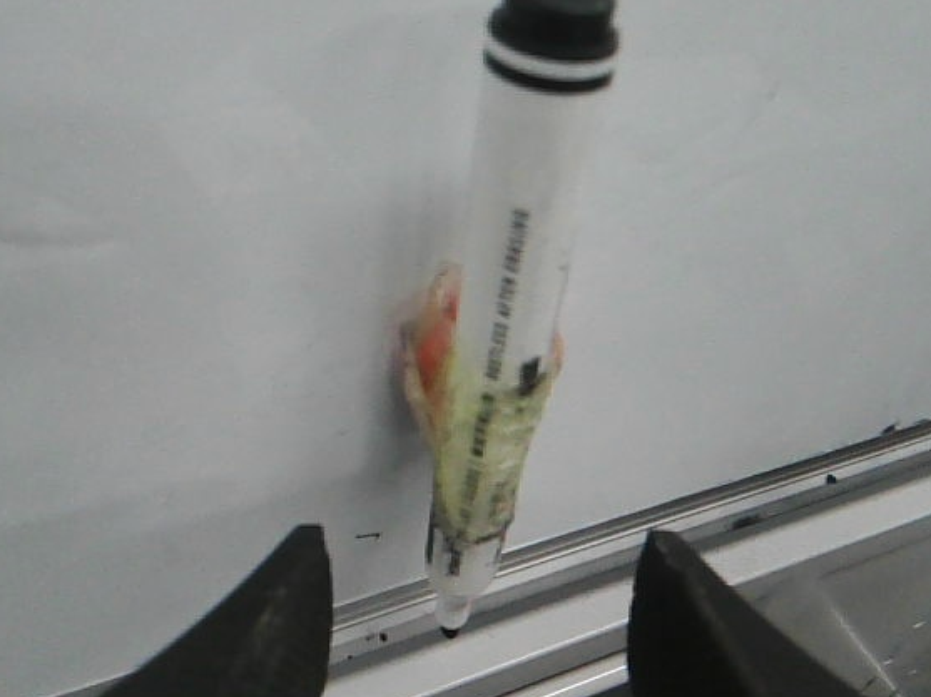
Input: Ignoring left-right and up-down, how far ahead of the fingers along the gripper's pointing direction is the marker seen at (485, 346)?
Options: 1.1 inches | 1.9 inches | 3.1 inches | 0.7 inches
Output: 0.7 inches
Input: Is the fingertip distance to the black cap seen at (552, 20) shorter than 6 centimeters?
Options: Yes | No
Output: No
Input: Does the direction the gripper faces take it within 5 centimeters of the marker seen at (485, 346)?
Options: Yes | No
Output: Yes
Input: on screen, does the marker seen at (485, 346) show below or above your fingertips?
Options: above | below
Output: above
